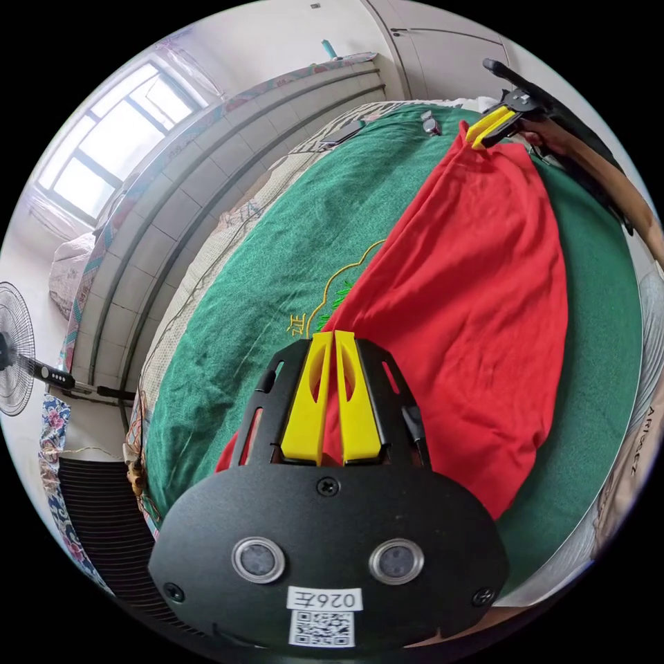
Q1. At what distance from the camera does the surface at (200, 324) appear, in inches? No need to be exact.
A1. It's 12 inches away.

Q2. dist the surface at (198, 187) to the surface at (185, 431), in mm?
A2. Roughly 1126 millimetres.

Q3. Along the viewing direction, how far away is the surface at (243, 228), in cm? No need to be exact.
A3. The surface at (243, 228) sits about 38 centimetres away.

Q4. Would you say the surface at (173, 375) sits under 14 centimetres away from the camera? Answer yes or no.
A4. no

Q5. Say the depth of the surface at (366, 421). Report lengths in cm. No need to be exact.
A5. It's roughly 7 centimetres from the lens.

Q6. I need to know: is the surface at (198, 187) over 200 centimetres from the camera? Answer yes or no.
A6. no

